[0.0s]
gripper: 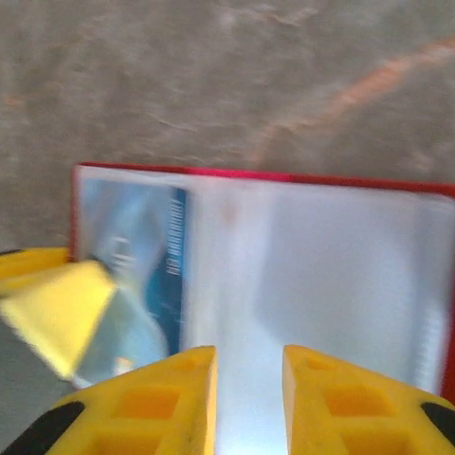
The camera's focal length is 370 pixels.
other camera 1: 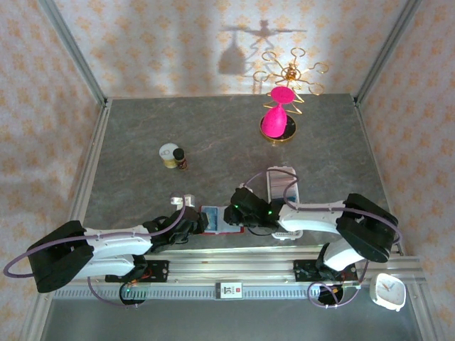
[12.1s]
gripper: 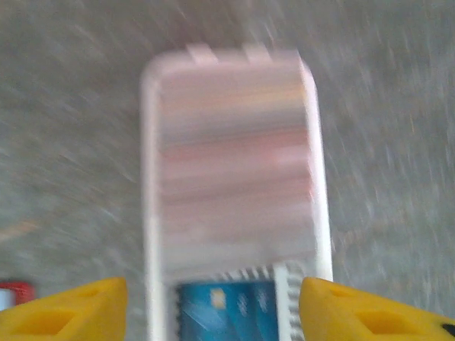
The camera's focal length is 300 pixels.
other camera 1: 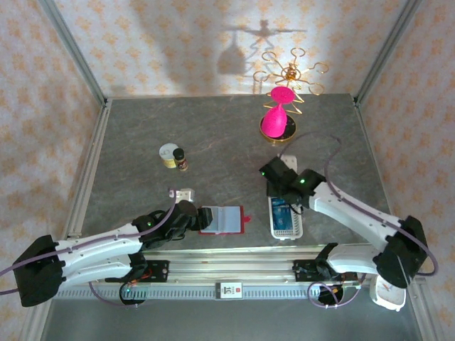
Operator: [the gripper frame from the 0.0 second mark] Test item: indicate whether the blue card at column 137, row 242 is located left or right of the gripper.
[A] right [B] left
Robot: [B] left
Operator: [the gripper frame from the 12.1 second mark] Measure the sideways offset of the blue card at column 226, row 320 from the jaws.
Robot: 0.3 inches right
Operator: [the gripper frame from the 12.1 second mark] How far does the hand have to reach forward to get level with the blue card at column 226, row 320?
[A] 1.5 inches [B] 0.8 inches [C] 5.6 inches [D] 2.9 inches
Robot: [D] 2.9 inches
